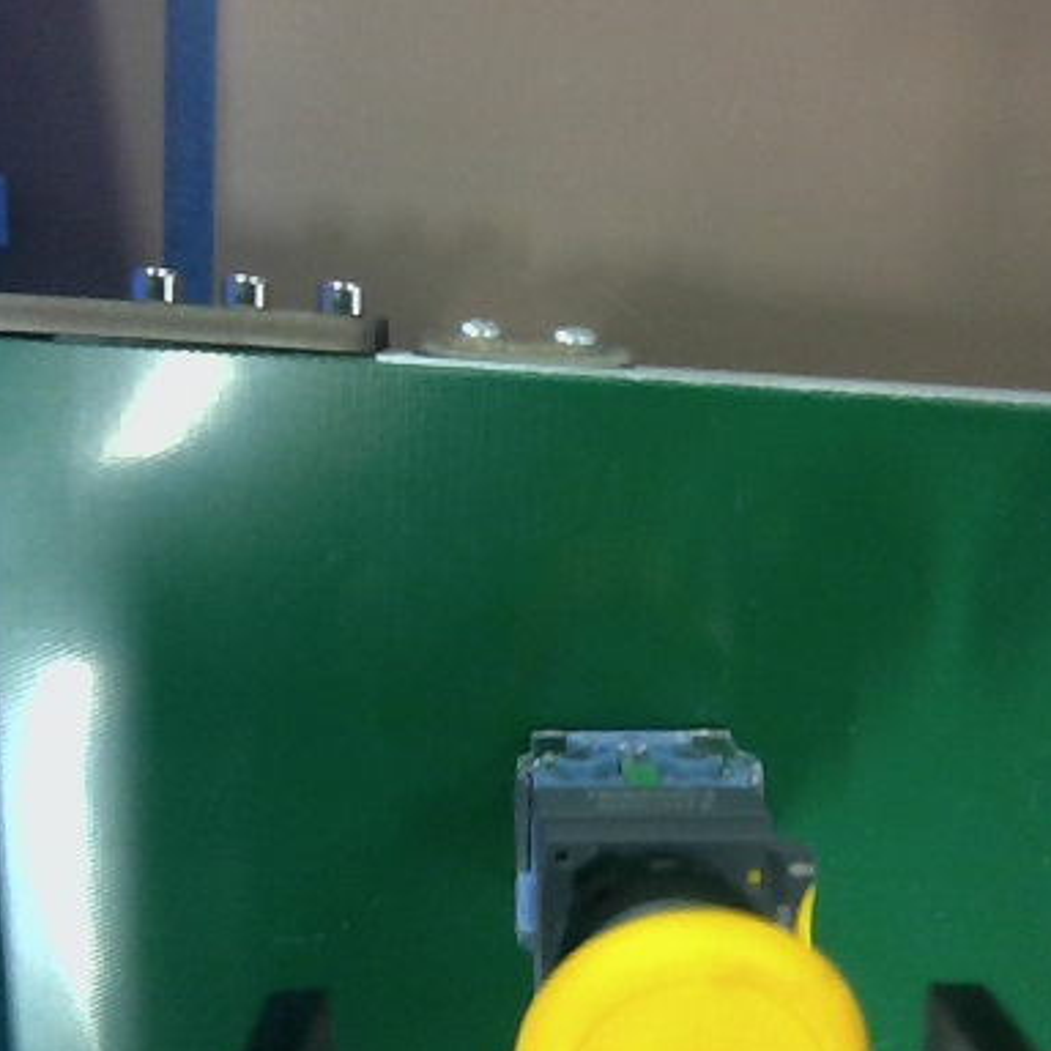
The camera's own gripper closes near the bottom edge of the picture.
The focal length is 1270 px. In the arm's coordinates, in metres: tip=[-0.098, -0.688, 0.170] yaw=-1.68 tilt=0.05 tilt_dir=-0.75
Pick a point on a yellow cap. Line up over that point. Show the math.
Yellow cap: pixel (693, 1046)
Spot straight below the gripper: (620, 1043)
Offset right in the image ≈ 0.007 m
Offset up in the image ≈ 0.006 m
Image right, in the arm's axes = (cos(yaw), sin(yaw)) = (cos(-1.68), sin(-1.68)) = (-0.109, -0.994)
Image up, in the arm's axes = (-sin(yaw), cos(yaw)) = (0.994, -0.109)
Move = offset right × image right + offset up × image up = 0.007 × (-0.109, -0.994) + 0.006 × (0.994, -0.109) = (0.005, -0.008) m
Target = tip + move = (-0.098, -0.688) + (0.005, -0.008) = (-0.093, -0.696) m
Length of the move = √(0.005² + (-0.008)²) = 0.009 m
Lined up before the move (within 0.02 m)? 0.009 < 0.02, so yes
